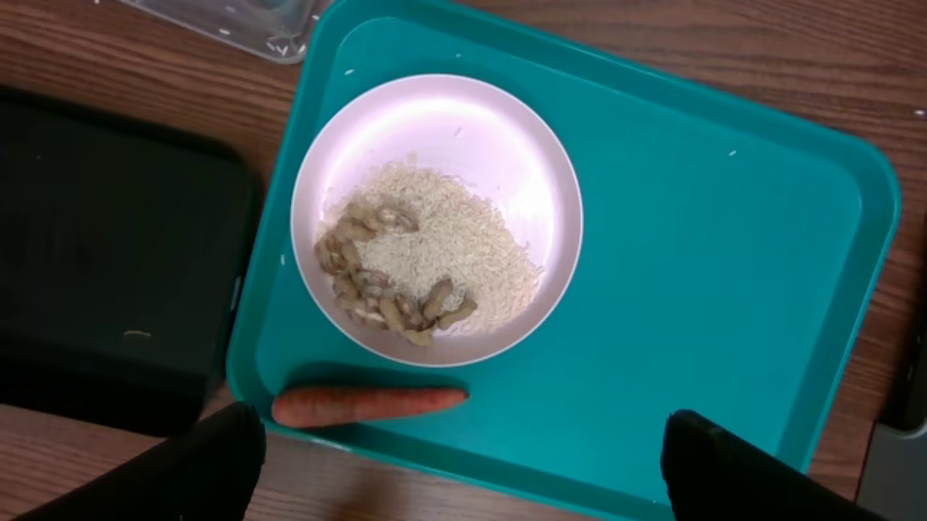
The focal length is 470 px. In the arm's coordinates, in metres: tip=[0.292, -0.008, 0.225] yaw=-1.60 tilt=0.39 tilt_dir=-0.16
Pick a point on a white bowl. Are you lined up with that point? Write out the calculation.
White bowl: at (436, 116)
Where the gripper would land: (445, 292)
Offset right in the image ≈ -0.006 m
Offset up in the image ≈ 0.113 m
Image right, in the arm's axes = (cos(yaw), sin(yaw)) = (cos(-1.60), sin(-1.60)) = (-0.029, -1.000)
Image up, in the arm's axes = (-sin(yaw), cos(yaw)) = (1.000, -0.029)
Move = offset right × image right + offset up × image up = -0.006 × (-0.029, -1.000) + 0.113 × (1.000, -0.029) = (0.113, 0.003) m
Goal = tip + move = (0.292, -0.008) + (0.113, 0.003) = (0.405, -0.005) m
Distance to move = √(0.113² + 0.003²) = 0.113 m
Lined up (within 0.02 m)? 0.113 ≥ 0.02, so no
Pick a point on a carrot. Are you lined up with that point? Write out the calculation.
Carrot: at (323, 405)
Where the gripper would land: (445, 292)
Offset right in the image ≈ -0.077 m
Offset up in the image ≈ -0.073 m
Image right, in the arm's axes = (cos(yaw), sin(yaw)) = (cos(-1.60), sin(-1.60)) = (-0.029, -1.000)
Image up, in the arm's axes = (-sin(yaw), cos(yaw)) = (1.000, -0.029)
Move = offset right × image right + offset up × image up = -0.077 × (-0.029, -1.000) + (-0.073) × (1.000, -0.029) = (-0.071, 0.079) m
Goal = tip + move = (0.292, -0.008) + (-0.071, 0.079) = (0.221, 0.071) m
Distance to move = √((-0.071)² + 0.079²) = 0.106 m
Lined up (within 0.02 m)? 0.106 ≥ 0.02, so no
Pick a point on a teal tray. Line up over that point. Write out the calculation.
Teal tray: at (742, 201)
Where the gripper would land: (445, 292)
Offset right in the image ≈ 0.207 m
Offset up in the image ≈ 0.061 m
Image right, in the arm's axes = (cos(yaw), sin(yaw)) = (cos(-1.60), sin(-1.60)) = (-0.029, -1.000)
Image up, in the arm's axes = (-sin(yaw), cos(yaw)) = (1.000, -0.029)
Move = offset right × image right + offset up × image up = 0.207 × (-0.029, -1.000) + 0.061 × (1.000, -0.029) = (0.055, -0.209) m
Goal = tip + move = (0.292, -0.008) + (0.055, -0.209) = (0.347, -0.217) m
Distance to move = √(0.055² + (-0.209)²) = 0.216 m
Already lined up (within 0.02 m)? 0.216 ≥ 0.02, so no
